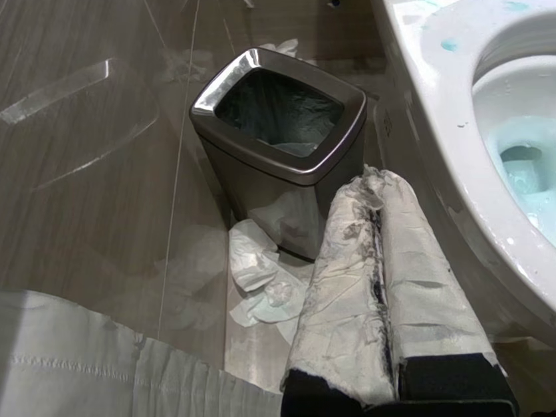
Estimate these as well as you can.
(1) What depth would a depth sensor at the camera report for the bowl seen at (x=435, y=102)? Measure in metres.
Solution: Roughly 0.433 m.
(2) how far is the spot at (x=346, y=62) from the bowl seen at (x=435, y=102) in real life
Measure in metres.
Solution: ~0.682 m
(3) How far is the spot at (x=130, y=317) from where the picture was taken? Measure in metres.
Solution: The spot at (x=130, y=317) sits about 0.411 m away.
